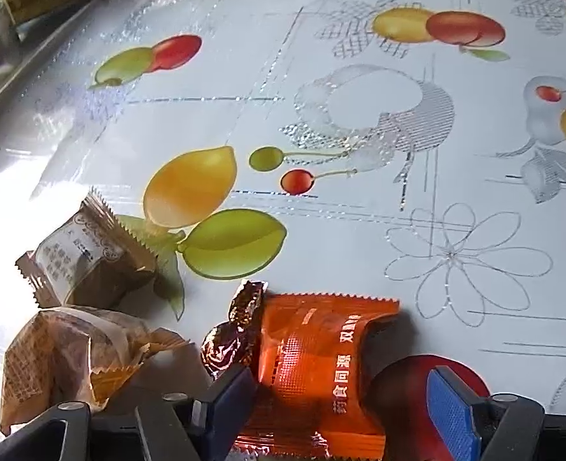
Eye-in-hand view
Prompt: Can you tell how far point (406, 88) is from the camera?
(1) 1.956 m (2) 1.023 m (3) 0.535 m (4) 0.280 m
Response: (4) 0.280 m

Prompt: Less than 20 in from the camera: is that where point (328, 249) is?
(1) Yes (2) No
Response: (1) Yes

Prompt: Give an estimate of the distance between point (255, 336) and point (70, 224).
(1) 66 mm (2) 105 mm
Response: (2) 105 mm

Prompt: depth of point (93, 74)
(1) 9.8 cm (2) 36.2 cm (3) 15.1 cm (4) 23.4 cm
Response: (2) 36.2 cm

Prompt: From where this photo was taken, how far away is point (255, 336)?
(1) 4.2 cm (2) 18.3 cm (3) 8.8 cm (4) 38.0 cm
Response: (2) 18.3 cm

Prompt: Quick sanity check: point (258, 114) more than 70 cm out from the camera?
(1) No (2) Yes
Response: (1) No

